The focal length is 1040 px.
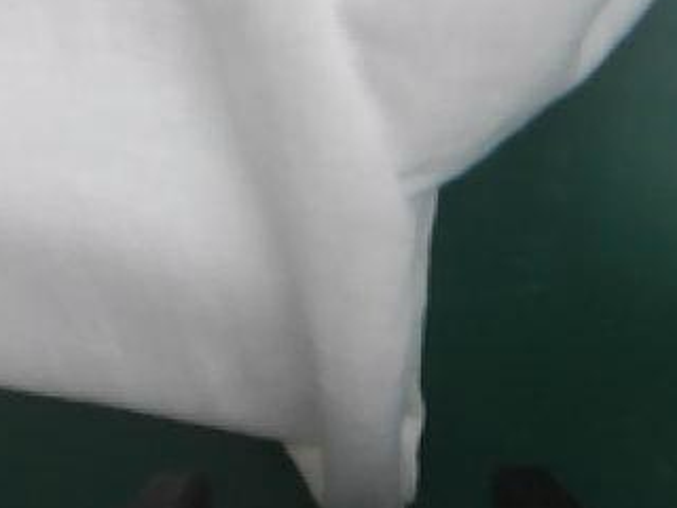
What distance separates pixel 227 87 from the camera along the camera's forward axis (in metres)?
0.133

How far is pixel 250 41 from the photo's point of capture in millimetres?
131

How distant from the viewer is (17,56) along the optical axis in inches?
5.44

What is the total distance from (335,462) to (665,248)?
5.2 centimetres

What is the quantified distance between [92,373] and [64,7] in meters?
0.050

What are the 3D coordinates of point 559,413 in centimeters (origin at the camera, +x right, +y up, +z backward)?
(3.1, -2.2, -14.5)

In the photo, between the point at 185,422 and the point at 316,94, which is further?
the point at 185,422

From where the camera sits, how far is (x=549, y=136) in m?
0.137

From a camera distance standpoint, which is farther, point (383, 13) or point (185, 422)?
point (185, 422)

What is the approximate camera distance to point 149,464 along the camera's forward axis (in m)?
0.156

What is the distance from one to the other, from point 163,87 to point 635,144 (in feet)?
0.201

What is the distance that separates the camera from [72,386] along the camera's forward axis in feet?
0.489

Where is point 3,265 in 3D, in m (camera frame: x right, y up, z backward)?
(-0.047, -0.002, -0.146)

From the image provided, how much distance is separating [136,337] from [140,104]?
0.105 feet

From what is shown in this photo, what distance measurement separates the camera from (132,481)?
0.157 m

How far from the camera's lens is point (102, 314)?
14.4 centimetres

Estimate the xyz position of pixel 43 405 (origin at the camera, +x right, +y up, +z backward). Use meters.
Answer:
(-0.044, -0.023, -0.156)

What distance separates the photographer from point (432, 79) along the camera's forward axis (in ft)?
0.421

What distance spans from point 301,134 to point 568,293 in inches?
1.66
